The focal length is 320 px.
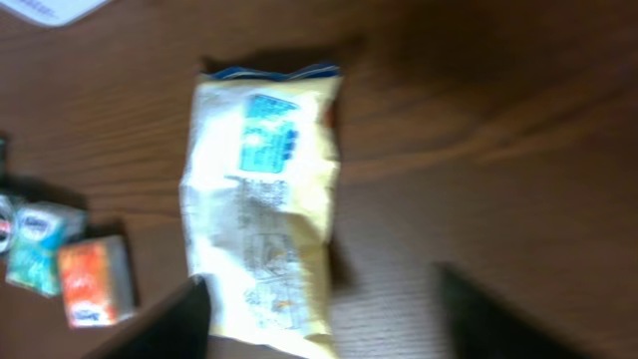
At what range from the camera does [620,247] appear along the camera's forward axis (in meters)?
0.211

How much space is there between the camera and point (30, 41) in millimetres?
310

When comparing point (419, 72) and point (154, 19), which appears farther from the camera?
point (154, 19)

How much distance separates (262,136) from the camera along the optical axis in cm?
22.0

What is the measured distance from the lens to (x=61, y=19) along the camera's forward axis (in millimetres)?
286

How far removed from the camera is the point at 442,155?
9.17 inches

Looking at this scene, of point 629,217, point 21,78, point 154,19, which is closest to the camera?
point 629,217

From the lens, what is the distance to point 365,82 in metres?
0.243

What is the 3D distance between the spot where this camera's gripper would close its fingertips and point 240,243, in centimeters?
12.8

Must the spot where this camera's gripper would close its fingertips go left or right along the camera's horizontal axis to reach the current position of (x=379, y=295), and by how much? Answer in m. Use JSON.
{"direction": "right", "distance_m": 0.049}

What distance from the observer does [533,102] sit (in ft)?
0.717

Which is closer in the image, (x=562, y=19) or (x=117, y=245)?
(x=562, y=19)

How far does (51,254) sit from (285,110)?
249 millimetres

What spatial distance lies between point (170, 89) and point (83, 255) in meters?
0.161

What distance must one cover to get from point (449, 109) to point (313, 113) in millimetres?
98

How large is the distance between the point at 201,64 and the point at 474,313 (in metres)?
0.270

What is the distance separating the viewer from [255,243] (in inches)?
8.34

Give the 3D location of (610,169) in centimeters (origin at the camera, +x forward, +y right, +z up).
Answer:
(21.0, 19.3, 0.6)

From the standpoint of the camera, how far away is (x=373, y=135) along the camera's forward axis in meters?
0.243

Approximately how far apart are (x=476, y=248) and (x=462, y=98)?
0.354ft

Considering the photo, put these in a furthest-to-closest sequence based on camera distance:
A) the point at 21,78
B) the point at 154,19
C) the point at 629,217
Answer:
1. the point at 21,78
2. the point at 154,19
3. the point at 629,217

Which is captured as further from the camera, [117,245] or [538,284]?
[117,245]

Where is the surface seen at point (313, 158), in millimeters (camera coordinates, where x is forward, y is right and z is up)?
(223, -2, 14)

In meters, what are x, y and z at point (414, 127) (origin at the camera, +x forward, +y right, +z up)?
(0.237, 0.072, 0.037)

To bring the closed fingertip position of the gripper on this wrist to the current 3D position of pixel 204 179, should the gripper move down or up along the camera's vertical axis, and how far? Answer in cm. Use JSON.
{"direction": "up", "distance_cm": 3.3}

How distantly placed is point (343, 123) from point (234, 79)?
88 mm

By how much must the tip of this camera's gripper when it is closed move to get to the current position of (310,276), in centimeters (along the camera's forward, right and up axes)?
(12.5, -0.4, -3.2)
